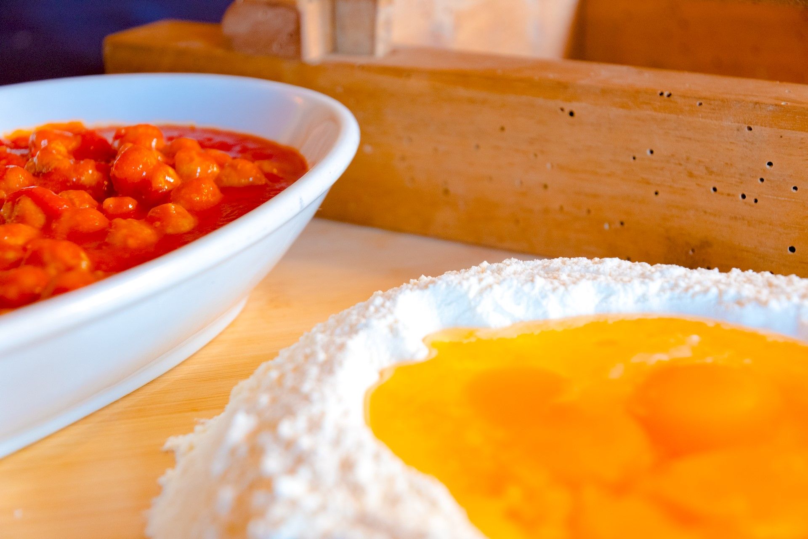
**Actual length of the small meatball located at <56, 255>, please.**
1.9 centimeters

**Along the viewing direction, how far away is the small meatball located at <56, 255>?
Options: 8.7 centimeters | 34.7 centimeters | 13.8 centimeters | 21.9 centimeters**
34.7 centimeters

